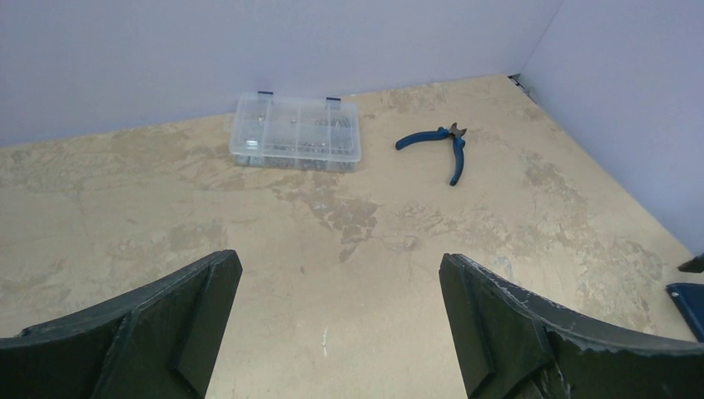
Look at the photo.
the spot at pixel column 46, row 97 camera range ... 19.7 in
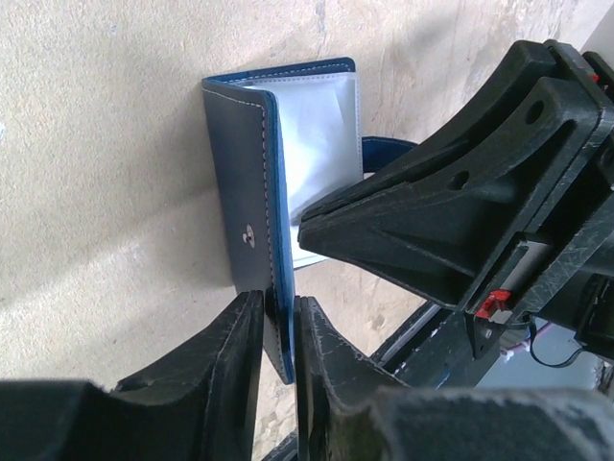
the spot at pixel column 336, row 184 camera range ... 8.9 in
